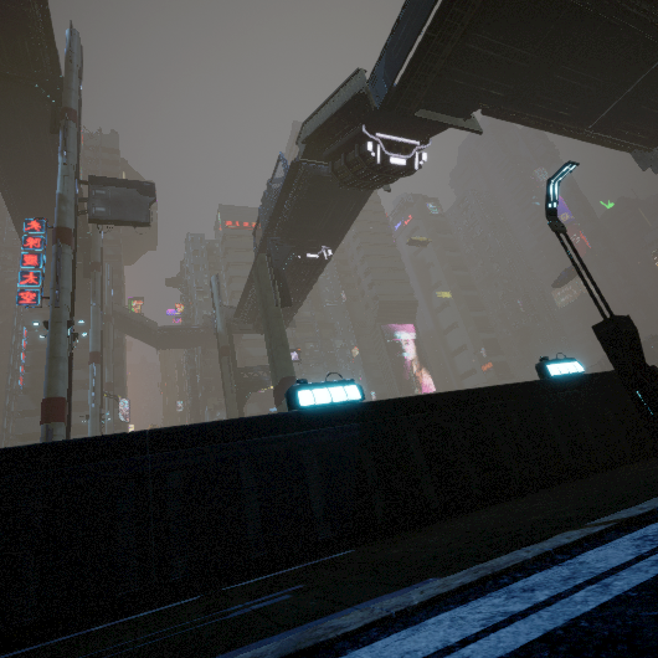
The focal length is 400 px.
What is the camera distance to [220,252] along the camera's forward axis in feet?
237

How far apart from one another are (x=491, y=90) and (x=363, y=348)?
6195 cm

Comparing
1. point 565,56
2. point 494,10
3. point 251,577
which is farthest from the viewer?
point 565,56

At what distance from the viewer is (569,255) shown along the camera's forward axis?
9.88 m

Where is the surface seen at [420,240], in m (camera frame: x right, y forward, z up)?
(14.95, 66.05, 14.71)

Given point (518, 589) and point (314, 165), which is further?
point (314, 165)

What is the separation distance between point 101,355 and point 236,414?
12.4 metres

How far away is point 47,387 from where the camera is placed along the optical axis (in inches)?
646

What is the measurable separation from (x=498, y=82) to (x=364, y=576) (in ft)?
60.4

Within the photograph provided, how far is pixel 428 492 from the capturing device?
20.1 ft

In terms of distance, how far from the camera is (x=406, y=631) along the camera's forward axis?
1930mm

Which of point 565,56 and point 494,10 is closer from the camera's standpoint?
point 494,10

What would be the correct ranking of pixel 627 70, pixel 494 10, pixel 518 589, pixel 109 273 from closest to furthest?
pixel 518 589
pixel 494 10
pixel 627 70
pixel 109 273

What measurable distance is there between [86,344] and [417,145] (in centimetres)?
5575

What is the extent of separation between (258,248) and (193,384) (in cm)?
3832

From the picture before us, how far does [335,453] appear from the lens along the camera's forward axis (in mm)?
5846

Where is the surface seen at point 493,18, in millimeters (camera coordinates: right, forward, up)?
(5528, 13568, 10513)

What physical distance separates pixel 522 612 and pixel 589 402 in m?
8.23

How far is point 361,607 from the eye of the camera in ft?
7.90

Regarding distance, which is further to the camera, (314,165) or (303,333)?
(303,333)

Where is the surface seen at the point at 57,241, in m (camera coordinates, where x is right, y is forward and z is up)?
(-12.96, 18.67, 4.18)

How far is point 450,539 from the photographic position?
4209 millimetres

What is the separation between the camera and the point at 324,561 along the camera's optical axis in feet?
15.7
